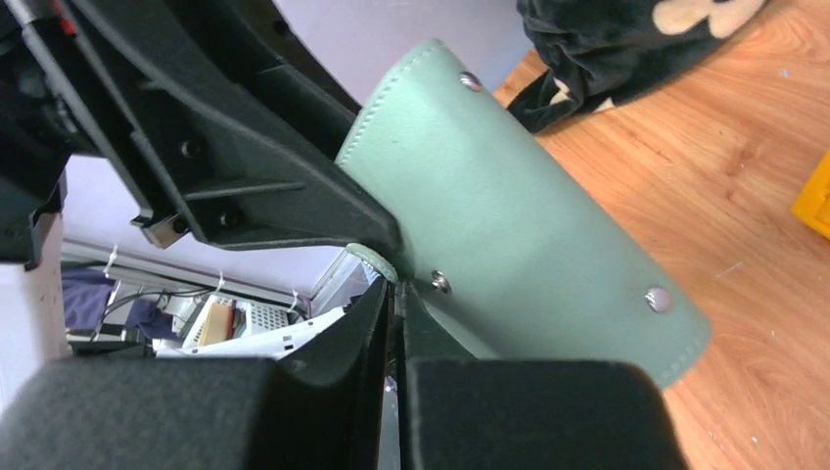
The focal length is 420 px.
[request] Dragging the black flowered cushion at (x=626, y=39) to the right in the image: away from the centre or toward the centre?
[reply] away from the centre
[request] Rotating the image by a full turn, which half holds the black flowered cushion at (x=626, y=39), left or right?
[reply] right
